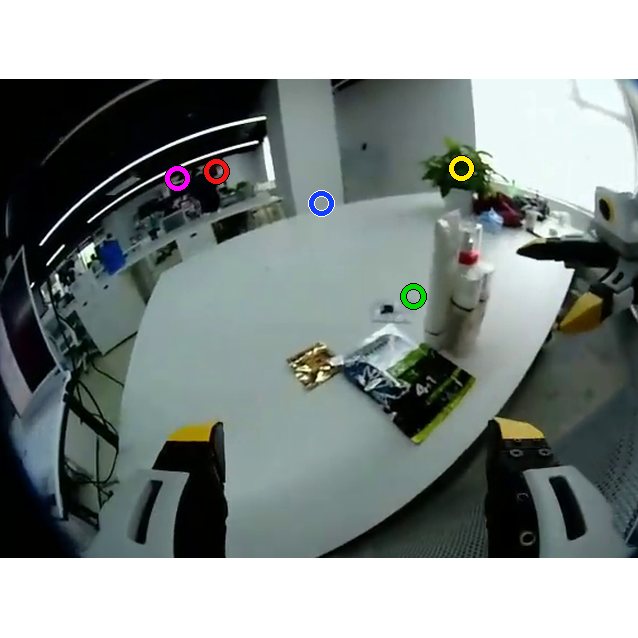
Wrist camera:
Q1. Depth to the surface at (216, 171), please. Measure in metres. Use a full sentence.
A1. The camera is separated from the surface at (216, 171) by 3.959 metres.

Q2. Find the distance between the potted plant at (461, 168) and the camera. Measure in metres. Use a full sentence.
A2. The potted plant at (461, 168) has a depth from the camera of 0.698 metres.

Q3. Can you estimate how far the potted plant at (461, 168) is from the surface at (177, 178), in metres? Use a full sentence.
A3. The real-world distance between the surface at (177, 178) and the potted plant at (461, 168) is approximately 5.178 metres.

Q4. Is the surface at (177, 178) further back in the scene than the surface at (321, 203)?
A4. Yes

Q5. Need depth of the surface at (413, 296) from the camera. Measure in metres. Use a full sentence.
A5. The surface at (413, 296) appears at a camera distance of 0.399 metres.

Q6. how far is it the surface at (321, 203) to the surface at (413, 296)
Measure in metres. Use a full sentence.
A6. distance from the surface at (321, 203) to the surface at (413, 296) is roughly 2.700 metres

